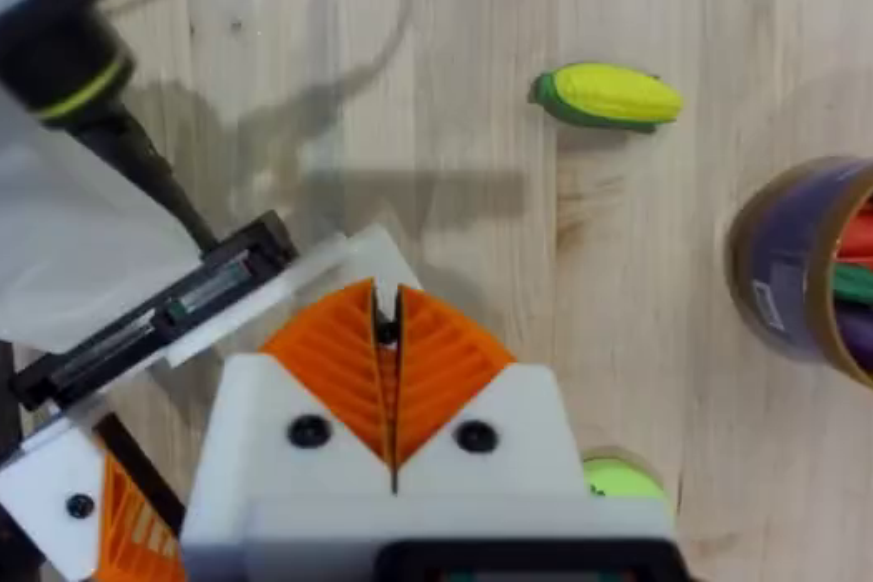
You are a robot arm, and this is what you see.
Edge to edge, the vegetable seen at (609, 97) spans four centimetres.
Depth-wise, of the bucket seen at (820, 275) and the bench seen at (506, 268), the nearer is the bucket.
Along its longest axis, the vegetable seen at (609, 97) measures nine centimetres.
From the viewpoint of this photo, the vegetable seen at (609, 97) is thirty-six centimetres away.
